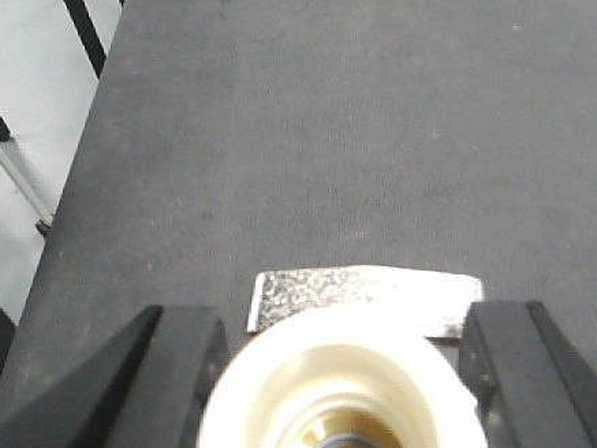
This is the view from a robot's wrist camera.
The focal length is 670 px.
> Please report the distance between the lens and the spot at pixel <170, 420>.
About 9.4 cm.
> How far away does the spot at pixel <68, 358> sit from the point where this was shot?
About 49.3 cm.
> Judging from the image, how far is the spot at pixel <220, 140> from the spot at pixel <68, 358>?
About 22.5 cm.
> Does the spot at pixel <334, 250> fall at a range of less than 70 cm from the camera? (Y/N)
Y.
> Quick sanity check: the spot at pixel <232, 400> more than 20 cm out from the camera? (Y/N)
N.
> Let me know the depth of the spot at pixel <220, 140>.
About 61.3 cm.
